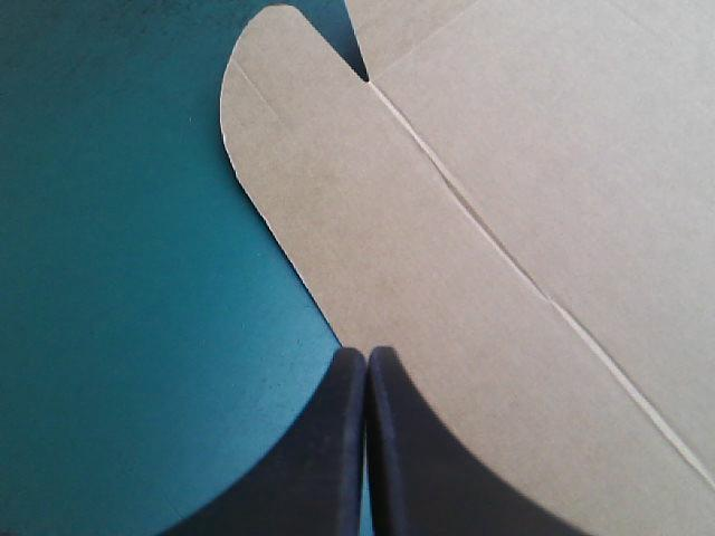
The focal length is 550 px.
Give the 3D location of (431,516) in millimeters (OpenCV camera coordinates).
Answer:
(8, 31, 62)

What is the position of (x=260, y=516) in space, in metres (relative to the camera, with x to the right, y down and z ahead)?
(-0.011, 0.031, 0.062)

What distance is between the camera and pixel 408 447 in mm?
80

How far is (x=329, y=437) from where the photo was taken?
8.3cm

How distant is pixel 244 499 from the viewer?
66 mm

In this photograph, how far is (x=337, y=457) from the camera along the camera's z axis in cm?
7.7

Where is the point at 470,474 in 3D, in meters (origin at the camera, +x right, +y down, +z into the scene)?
(0.015, 0.030, 0.073)

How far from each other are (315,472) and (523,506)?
0.085 feet

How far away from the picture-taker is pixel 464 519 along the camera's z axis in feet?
0.20

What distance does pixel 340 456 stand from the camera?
0.08 m

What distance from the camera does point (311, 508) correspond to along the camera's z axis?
64 millimetres

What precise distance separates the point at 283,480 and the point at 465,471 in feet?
0.08

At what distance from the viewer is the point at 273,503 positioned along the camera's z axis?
0.215 ft

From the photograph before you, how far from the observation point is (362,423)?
9.4 cm
